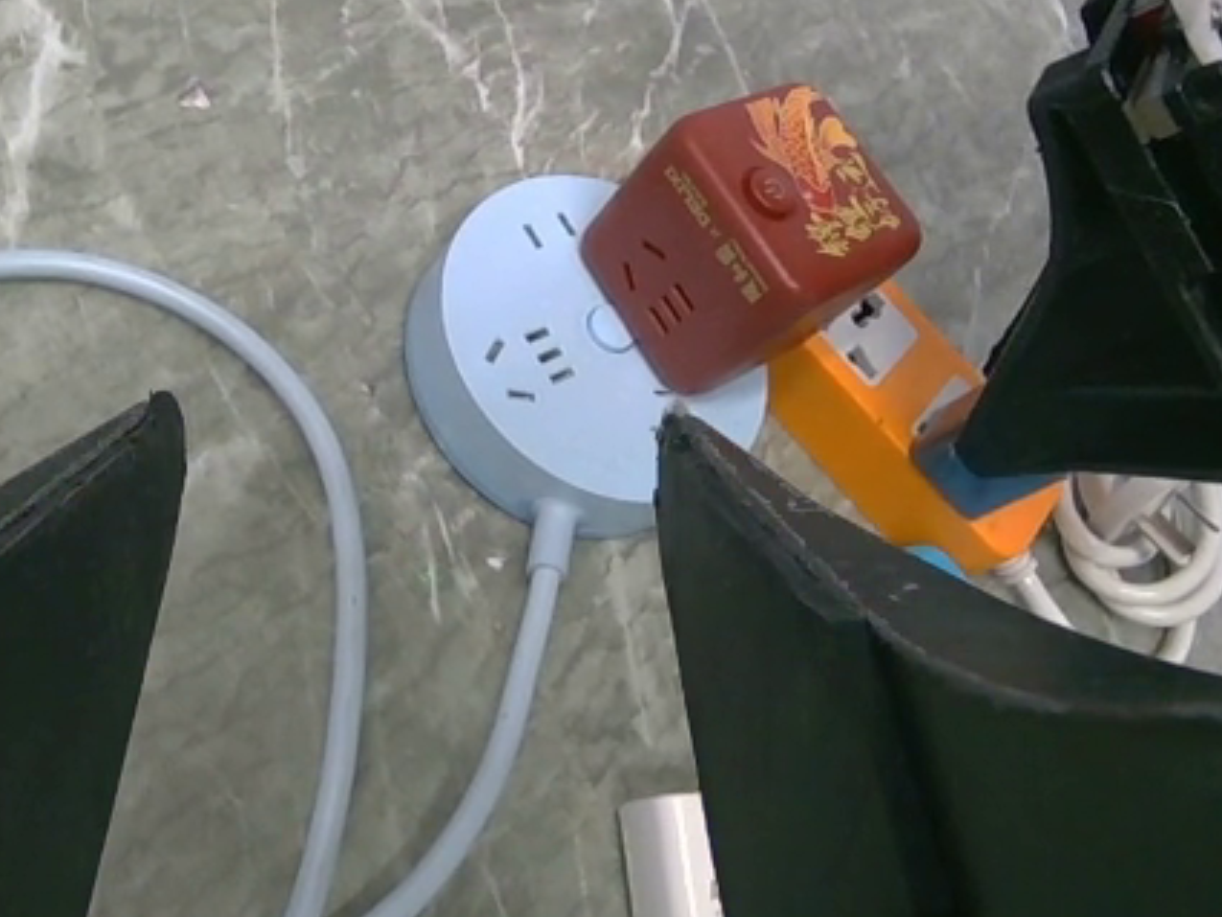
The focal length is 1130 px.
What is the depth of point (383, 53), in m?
0.368
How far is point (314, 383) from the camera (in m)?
0.300
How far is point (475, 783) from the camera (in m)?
0.249
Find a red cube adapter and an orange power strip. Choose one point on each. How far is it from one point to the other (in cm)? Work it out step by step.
Red cube adapter: at (757, 219), depth ≈ 26.5 cm
Orange power strip: at (858, 386), depth ≈ 33.2 cm
Offset across the image ≈ 6.5 cm
Depth offset = 33.2 - 26.5 = 6.7 cm
Total distance = √(offset across the image² + depth offset²) = √(6.5² + 6.7²) = 9.3 cm
